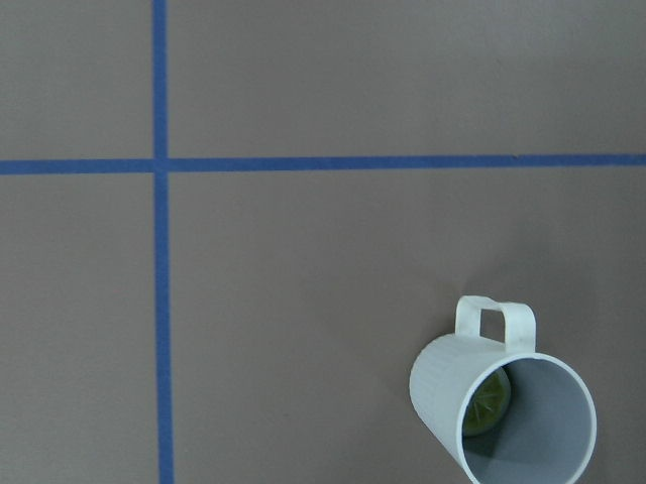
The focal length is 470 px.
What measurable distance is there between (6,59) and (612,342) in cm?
49.0

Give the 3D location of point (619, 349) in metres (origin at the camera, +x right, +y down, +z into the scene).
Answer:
(0.233, 0.082, 0.368)

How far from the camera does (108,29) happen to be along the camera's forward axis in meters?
0.33

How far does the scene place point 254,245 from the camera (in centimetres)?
33.5

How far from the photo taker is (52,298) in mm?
317

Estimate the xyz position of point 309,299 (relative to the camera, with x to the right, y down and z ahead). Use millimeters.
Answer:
(-10, 40, 339)

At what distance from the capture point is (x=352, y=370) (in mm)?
341

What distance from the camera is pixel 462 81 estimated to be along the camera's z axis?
0.36 meters

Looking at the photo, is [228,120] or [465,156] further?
[465,156]

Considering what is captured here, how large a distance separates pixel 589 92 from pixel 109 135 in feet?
1.20

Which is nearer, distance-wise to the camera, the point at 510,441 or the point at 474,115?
the point at 510,441

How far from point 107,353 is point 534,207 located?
1.083 feet

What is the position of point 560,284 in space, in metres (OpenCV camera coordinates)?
(0.184, 0.031, 0.364)

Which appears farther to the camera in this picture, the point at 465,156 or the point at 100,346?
the point at 465,156

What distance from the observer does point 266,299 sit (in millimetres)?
335

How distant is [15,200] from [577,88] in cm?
42.5

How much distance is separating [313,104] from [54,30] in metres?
0.19

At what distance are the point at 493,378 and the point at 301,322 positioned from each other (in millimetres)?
139

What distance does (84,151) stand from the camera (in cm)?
32.3

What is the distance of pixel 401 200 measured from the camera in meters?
0.35

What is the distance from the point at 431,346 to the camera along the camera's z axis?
0.34 meters
